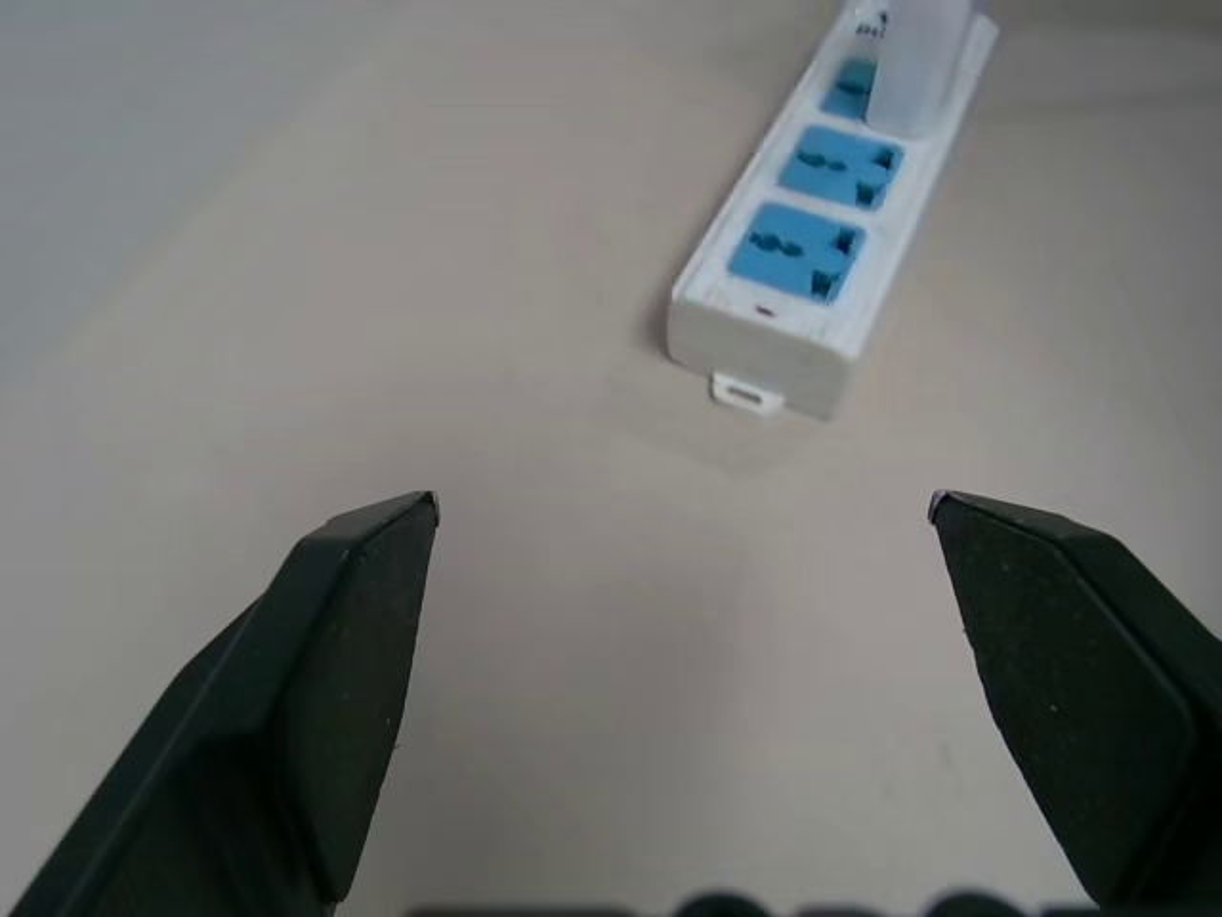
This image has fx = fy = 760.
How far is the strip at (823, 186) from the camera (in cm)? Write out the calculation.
Physical size ≈ 5.5 cm
Edge pixels: (754, 156), (916, 228)
Apparent size = √((916 − 754)² + (228 − 156)²) = 177 px
Depth = focal length × physical size / apparent size = 760 × 5.5 / 177 = 23.6 cm
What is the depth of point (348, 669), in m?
0.07
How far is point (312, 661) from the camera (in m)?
0.06
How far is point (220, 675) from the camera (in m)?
0.06
